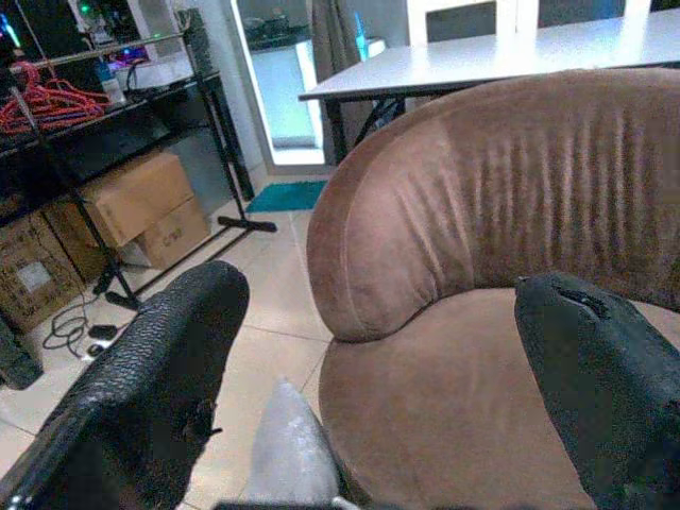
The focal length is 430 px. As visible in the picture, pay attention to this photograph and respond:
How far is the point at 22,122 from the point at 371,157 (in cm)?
116.0

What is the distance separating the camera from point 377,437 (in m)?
0.607

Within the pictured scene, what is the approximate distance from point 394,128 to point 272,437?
0.578 m

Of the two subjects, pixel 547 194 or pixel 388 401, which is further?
pixel 547 194

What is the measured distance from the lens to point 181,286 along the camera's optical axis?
83 mm

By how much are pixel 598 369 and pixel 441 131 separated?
2.532 feet

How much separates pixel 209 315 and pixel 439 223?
0.735 m

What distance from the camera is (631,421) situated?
0.063 metres

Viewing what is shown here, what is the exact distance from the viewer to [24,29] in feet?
4.227

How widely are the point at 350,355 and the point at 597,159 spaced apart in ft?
1.763

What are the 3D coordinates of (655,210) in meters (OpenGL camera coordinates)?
(0.502, 0.072, -0.690)

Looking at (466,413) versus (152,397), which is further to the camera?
(466,413)

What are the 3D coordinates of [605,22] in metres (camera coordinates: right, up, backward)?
(0.744, 0.663, -1.218)

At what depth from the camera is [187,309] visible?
74 mm

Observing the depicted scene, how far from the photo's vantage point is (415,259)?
77.3cm

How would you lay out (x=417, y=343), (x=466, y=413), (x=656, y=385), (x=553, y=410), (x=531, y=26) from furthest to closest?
1. (x=531, y=26)
2. (x=417, y=343)
3. (x=466, y=413)
4. (x=553, y=410)
5. (x=656, y=385)

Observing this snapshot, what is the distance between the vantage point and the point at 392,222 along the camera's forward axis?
2.431 ft

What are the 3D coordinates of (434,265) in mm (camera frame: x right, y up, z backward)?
(167, -18, -798)

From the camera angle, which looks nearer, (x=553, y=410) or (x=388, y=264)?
(x=553, y=410)

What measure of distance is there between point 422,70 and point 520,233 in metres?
0.536

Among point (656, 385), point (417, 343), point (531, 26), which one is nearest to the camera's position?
point (656, 385)

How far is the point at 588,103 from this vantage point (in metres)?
0.731

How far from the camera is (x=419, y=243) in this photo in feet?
2.534
